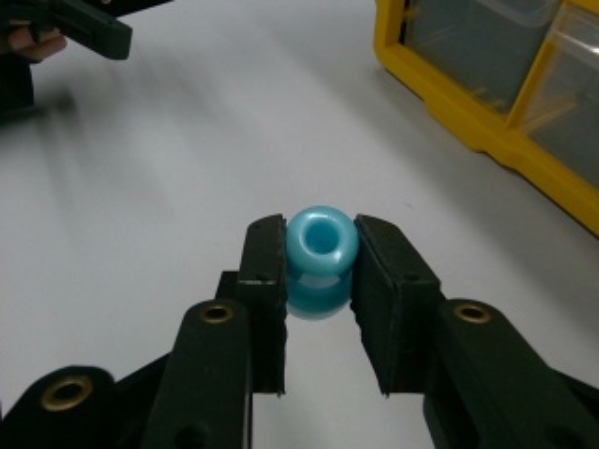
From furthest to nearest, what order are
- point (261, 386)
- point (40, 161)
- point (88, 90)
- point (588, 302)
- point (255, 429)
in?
point (88, 90) > point (40, 161) > point (588, 302) > point (255, 429) > point (261, 386)

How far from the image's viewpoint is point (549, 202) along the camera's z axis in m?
0.262

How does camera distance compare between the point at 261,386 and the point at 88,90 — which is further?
the point at 88,90

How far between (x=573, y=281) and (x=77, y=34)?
316 mm

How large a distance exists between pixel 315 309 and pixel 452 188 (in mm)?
198

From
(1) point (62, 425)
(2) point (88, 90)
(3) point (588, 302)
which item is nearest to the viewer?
(1) point (62, 425)

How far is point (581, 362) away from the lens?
20.5 centimetres

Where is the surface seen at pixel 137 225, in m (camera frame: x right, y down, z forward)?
(-0.108, 0.001, 0.268)

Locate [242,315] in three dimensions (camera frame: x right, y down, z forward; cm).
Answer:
(-1.0, 1.5, 6.9)

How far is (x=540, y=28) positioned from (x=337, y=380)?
0.697ft

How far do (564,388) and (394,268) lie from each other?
33mm

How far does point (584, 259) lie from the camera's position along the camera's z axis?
238mm

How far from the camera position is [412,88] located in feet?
1.047

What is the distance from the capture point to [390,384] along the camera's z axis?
81mm

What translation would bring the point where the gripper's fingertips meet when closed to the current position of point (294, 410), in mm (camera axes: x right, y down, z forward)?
(-7, 84, 84)

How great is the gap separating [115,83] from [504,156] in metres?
0.326

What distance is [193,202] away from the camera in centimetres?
27.6

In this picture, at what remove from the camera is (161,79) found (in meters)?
0.361

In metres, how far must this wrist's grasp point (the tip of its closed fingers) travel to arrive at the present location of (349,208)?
0.157

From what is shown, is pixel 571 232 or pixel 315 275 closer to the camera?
pixel 315 275

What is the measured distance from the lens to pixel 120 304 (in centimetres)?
23.4

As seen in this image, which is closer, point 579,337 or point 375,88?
point 579,337

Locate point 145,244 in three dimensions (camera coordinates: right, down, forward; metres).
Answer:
(-0.099, 0.013, 0.258)

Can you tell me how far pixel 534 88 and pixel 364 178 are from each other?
0.112 meters

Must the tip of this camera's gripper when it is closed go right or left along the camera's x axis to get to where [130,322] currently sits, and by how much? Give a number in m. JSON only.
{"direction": "left", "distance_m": 0.101}

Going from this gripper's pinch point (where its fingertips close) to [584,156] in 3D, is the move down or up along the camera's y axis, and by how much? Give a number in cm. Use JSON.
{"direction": "up", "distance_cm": 4.5}

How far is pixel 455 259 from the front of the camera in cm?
24.1
